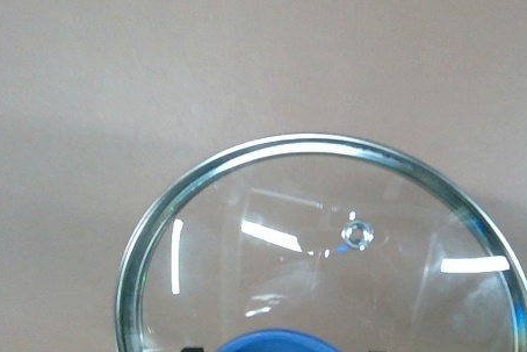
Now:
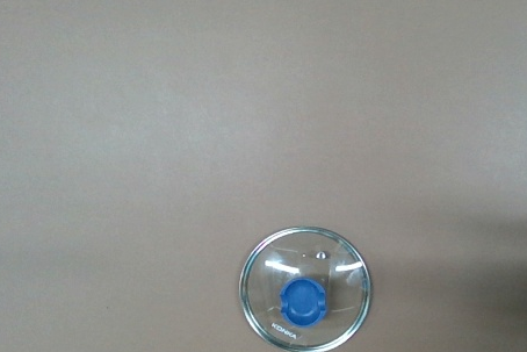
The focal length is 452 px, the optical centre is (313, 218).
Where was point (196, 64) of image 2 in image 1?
[120, 9]
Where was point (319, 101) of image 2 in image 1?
[290, 85]
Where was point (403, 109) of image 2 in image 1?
[410, 113]
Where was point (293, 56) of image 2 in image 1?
[260, 14]
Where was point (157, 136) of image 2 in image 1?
[54, 105]
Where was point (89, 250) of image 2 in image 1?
out of view
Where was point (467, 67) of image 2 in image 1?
[512, 64]
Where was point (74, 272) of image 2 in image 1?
out of view
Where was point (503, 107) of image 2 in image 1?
out of view
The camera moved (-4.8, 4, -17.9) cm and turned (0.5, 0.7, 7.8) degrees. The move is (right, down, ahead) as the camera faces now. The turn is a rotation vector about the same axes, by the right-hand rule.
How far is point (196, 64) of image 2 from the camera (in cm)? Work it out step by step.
Match in image 1: (120, 9)
Lens distortion: small
Corrected for the turn = (120, 9) rotated by (-0.5, -0.7, -7.8) degrees = (88, 41)
Parallax in x = 88 - 196 = -108 px
Pixels from centre = 88 - 313 = -225 px
Depth = (focal length × move right - pixels from centre × move ahead) / parallax = (452 × (-4.8) - (-225) × (-17.9)) / (-108) = (-2169.6 - 4027.5) / (-108) = -6197.1 / (-108) = 57.4 cm
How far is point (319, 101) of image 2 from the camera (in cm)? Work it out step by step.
Match in image 1: (290, 85)
Lens distortion: small
Corrected for the turn = (290, 85) rotated by (-0.5, -0.7, -7.8) degrees = (267, 94)
Parallax in x = 267 - 319 = -52 px
Pixels from centre = 267 - 313 = -46 px
Depth = (focal length × move right - pixels from centre × move ahead) / parallax = (452 × (-4.8) - (-46) × (-17.9)) / (-52) = (-2169.6 - 823.4) / (-52) = -2993 / (-52) = 57.6 cm
